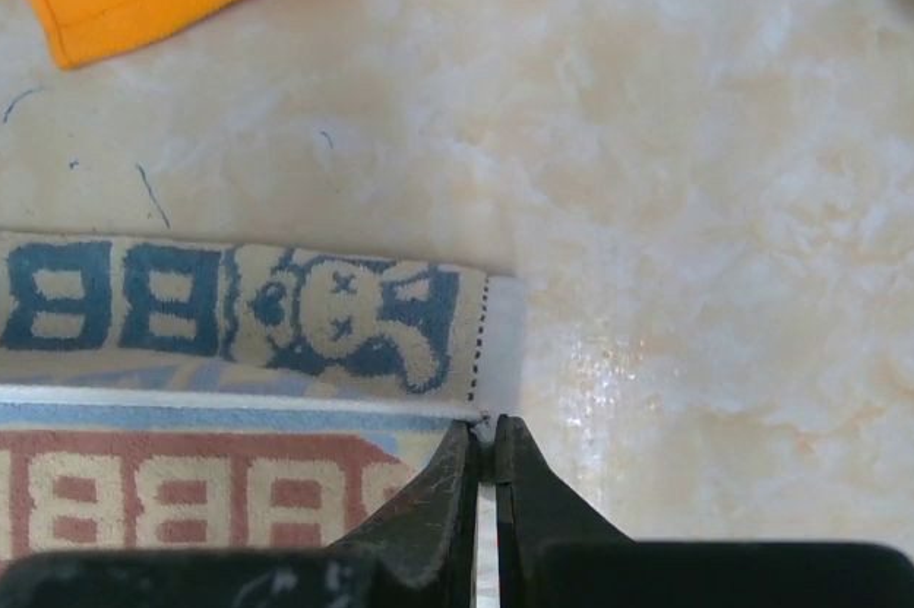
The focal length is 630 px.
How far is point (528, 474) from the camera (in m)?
0.104
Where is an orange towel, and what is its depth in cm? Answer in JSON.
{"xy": [100, 21], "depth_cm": 21.7}
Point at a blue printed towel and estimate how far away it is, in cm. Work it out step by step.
Pixel: (22, 307)
Opposite edges: (201, 389), (208, 244)
Apparent span = sqrt((208 - 201)**2 + (389 - 244)**2) = 145 px
Physical span ~ 5.3 cm
Depth = focal length * physical span / apparent span = 630 * 5.3 / 145 = 23.0 cm
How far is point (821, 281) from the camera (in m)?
0.247
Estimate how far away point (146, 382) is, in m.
0.212
